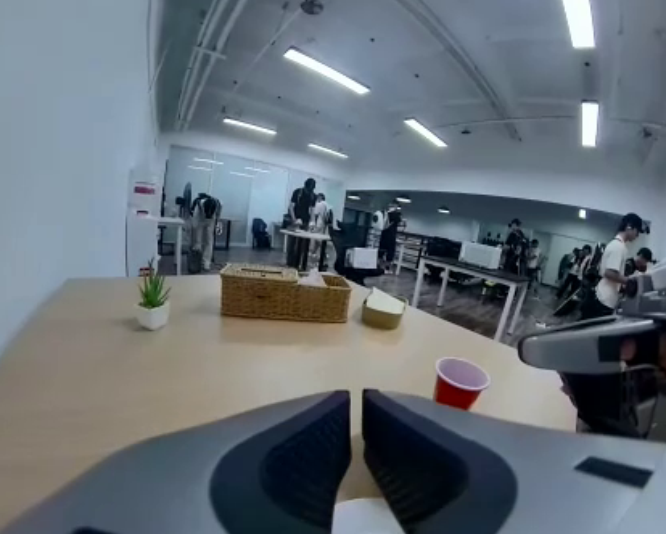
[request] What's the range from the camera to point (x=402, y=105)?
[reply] 13 feet.
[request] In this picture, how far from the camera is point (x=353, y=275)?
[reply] 10 feet.
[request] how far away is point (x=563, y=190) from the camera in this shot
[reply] 10 feet.
